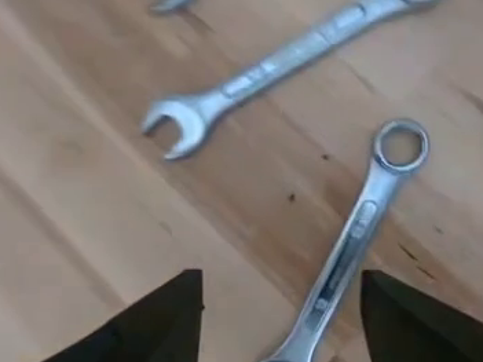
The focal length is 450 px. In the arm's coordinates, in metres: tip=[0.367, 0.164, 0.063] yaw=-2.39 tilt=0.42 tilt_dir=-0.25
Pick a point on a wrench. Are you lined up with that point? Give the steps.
Wrench: at (343, 280)
Going straight down, the gripper lands at: (306, 252)
Offset right in the picture: about 0.013 m
Offset up in the picture: about -0.009 m
Picture right, in the arm's axes = (cos(yaw), sin(yaw)) = (cos(-2.39), sin(-2.39)) = (-0.731, -0.683)
Picture up, in the arm's axes = (-sin(yaw), cos(yaw)) = (0.683, -0.731)
Move = offset right * picture right + offset up * picture up = 0.013 * (-0.731, -0.683) + (-0.009) * (0.683, -0.731) = (-0.016, -0.002) m
Target = tip + move = (0.367, 0.164) + (-0.016, -0.002) = (0.351, 0.162) m
Distance to move = sqrt((-0.016)^2 + (-0.002)^2) = 0.016 m
Lined up (within 0.02 m)? 0.016 < 0.02, so yes
